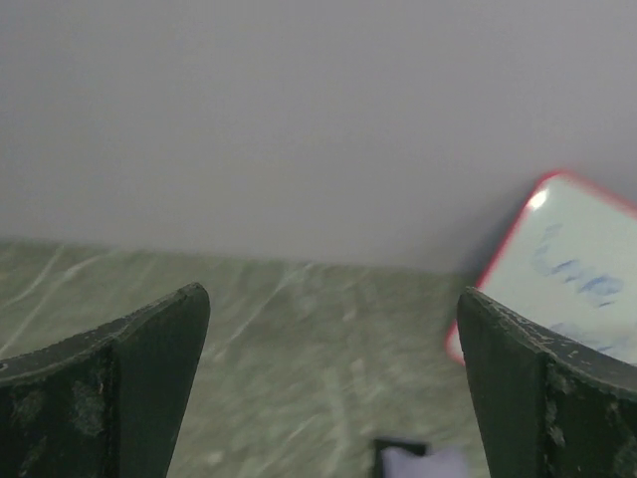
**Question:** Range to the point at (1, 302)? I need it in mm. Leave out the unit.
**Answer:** 518

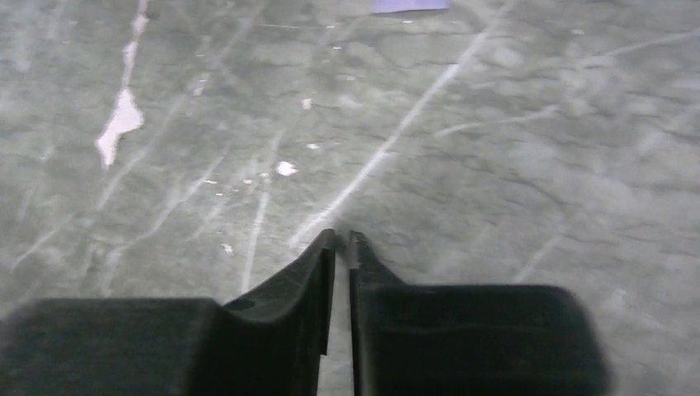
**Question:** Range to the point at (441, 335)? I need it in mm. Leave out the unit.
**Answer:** 32

